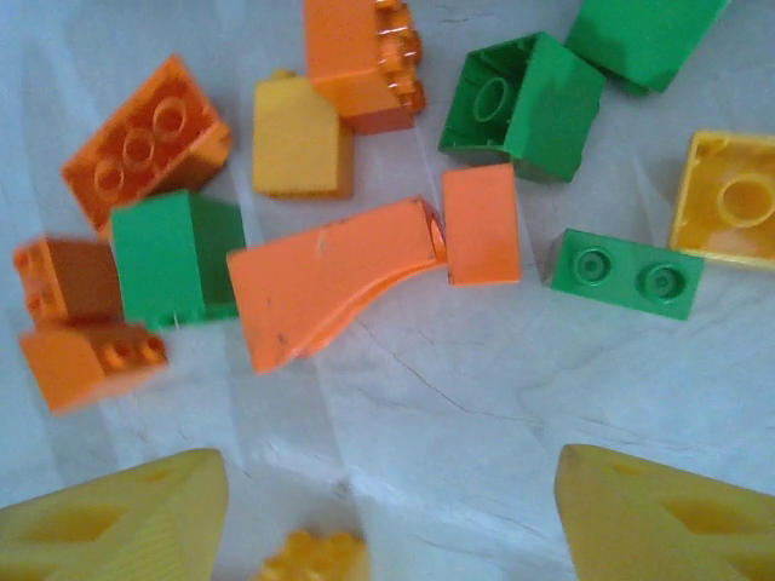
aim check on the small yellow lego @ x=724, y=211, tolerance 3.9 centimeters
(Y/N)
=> N
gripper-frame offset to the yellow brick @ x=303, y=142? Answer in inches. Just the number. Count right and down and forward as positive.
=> [-1, -2, 4]
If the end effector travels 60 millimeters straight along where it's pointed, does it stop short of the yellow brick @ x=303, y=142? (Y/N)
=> Y
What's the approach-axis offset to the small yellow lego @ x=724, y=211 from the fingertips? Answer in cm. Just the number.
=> 5
